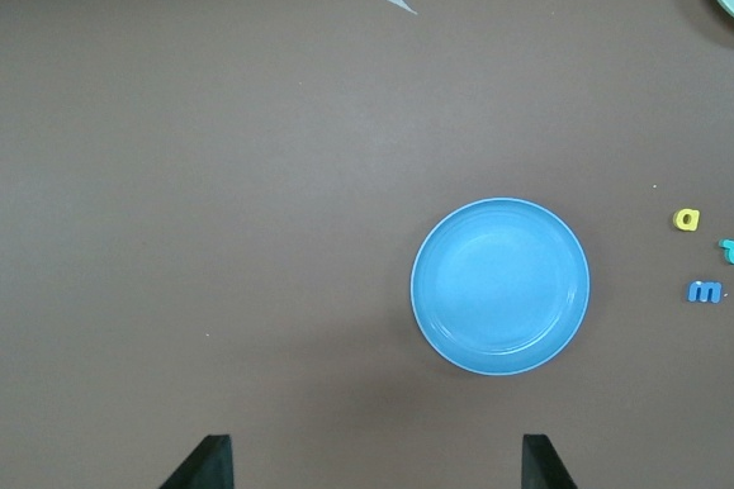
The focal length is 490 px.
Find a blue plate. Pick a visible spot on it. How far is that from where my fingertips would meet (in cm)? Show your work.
Where the fingertips would meet: pixel (378, 445), depth ≈ 16.4 cm
Blue plate: pixel (500, 274), depth ≈ 55.5 cm
Forward = object depth − fingertip depth = 55.5 − 16.4 = 39.1 cm
Right of the fingertips ≈ 11.2 cm
Down from the fingertips ≈ -4.6 cm
Distance = √(forward² + right² + down²) = √(39.1² + 11.2² + (-4.6)²) = 40.9 cm
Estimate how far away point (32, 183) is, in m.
0.541
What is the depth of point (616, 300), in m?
0.565
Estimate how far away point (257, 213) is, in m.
0.549
